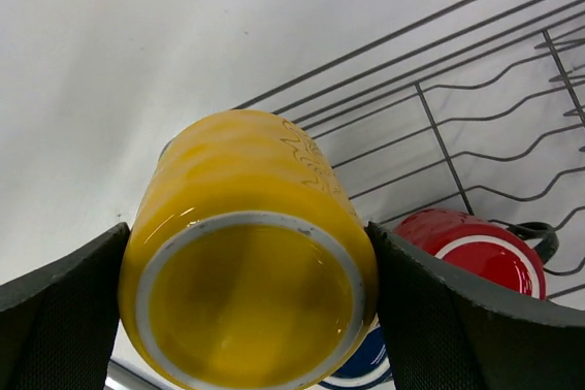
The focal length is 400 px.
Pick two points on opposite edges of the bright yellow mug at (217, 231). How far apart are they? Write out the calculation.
Physical span: about 9.8 cm
Endpoints: (170, 143), (303, 387)
Apparent span = sqrt((303 - 170)^2 + (387 - 143)^2) = 278 px
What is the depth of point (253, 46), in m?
0.381
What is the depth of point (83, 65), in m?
0.406
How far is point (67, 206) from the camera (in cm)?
41.0
